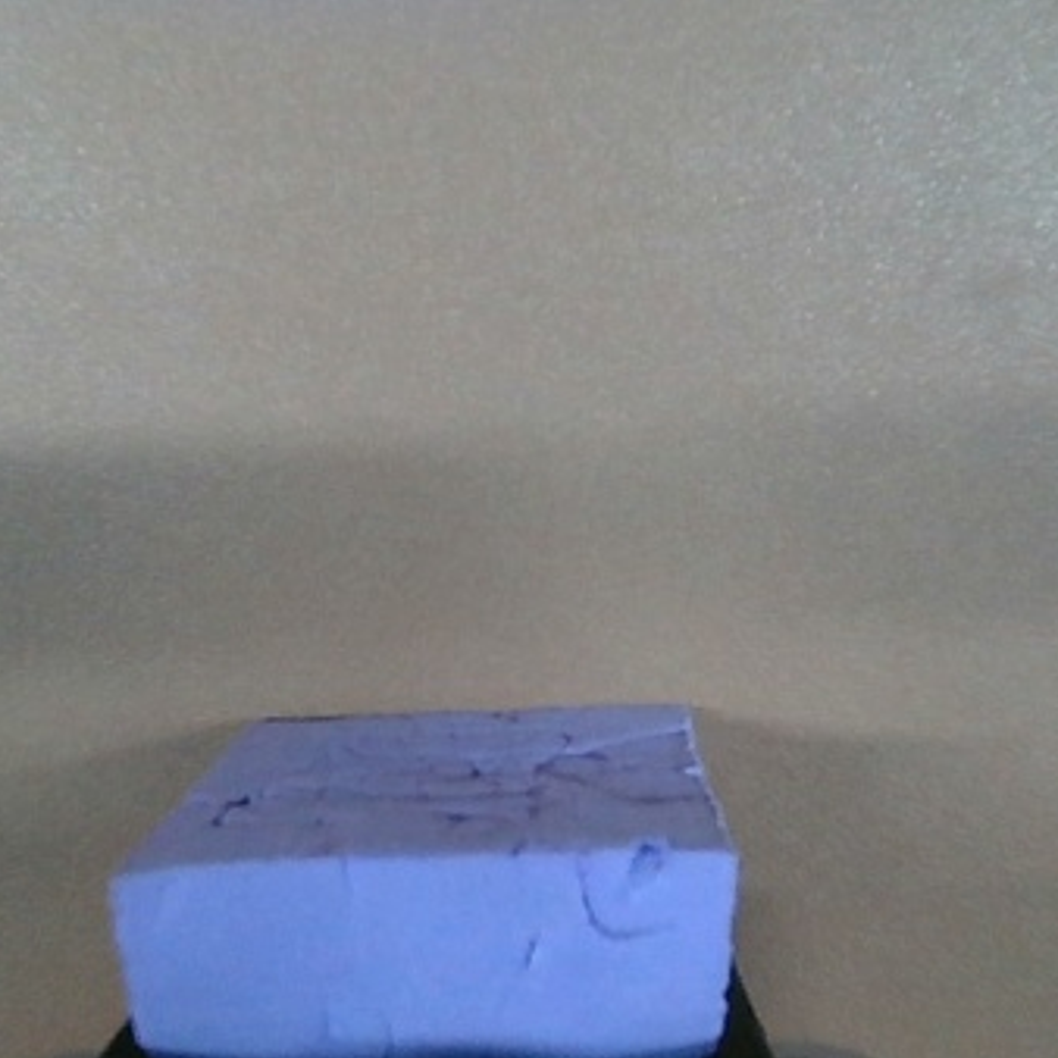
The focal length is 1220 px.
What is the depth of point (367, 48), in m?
0.161
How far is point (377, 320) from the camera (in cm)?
16.6
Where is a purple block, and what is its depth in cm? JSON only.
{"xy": [511, 881], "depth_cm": 11.5}
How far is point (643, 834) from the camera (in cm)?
12.0
